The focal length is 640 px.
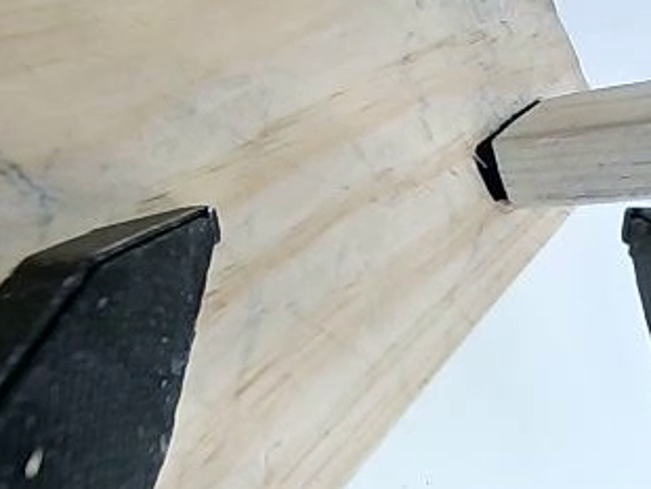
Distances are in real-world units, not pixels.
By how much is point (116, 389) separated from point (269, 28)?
3.19 inches

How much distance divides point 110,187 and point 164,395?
37 mm

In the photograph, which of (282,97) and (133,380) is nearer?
(133,380)

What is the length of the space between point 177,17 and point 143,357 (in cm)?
6.6

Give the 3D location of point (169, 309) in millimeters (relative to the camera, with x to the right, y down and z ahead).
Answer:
(-19, 8, 86)

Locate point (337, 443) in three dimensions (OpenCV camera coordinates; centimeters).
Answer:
(0.3, 3.8, 12.9)

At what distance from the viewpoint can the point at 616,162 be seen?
14.9 centimetres

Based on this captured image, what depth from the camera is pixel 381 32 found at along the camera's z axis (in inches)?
5.89

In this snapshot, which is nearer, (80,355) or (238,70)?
(80,355)

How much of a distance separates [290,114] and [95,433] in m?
0.075

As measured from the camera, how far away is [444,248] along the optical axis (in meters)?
0.155

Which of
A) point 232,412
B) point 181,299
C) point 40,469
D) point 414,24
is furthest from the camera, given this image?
point 414,24

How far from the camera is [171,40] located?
11.7 cm

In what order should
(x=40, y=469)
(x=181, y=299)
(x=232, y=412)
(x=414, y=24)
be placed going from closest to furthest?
(x=40, y=469) < (x=181, y=299) < (x=232, y=412) < (x=414, y=24)

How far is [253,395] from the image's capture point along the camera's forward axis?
119mm

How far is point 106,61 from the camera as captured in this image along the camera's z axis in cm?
11.0

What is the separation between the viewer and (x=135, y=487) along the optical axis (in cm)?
8.3

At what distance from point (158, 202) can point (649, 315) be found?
3.17 inches

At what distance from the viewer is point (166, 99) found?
115 millimetres

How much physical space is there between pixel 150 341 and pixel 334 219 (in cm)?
5.9

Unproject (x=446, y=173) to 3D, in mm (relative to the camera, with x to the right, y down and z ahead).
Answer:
(31, -18, 158)

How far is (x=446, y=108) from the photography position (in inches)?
6.35

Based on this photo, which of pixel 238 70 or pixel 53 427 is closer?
pixel 53 427
